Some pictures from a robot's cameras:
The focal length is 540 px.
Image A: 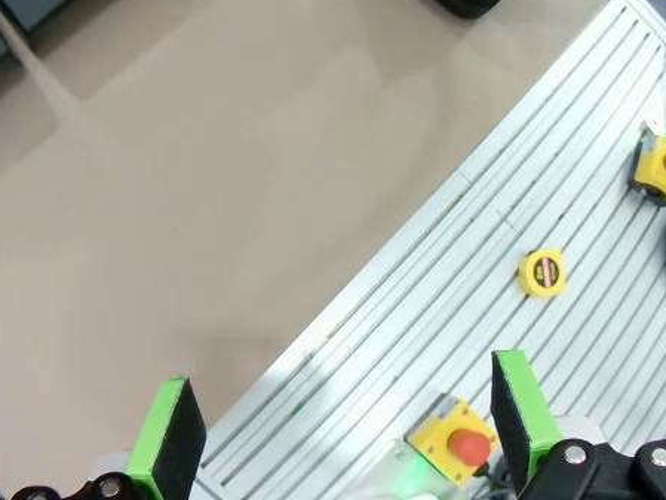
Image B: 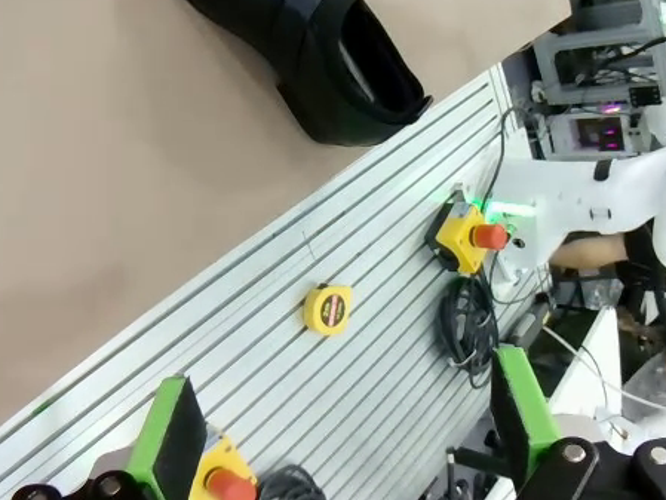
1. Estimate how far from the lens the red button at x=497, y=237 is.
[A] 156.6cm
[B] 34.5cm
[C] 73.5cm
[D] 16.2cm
C
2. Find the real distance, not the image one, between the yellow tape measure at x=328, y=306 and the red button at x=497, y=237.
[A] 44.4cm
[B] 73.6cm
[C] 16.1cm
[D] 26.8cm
D
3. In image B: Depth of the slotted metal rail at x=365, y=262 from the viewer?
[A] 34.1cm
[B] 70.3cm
B
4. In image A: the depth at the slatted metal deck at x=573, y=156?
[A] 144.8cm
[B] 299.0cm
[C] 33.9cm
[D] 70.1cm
D
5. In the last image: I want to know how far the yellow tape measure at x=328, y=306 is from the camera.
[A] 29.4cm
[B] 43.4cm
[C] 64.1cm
C
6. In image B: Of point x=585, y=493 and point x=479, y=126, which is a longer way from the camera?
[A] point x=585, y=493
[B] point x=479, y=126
B
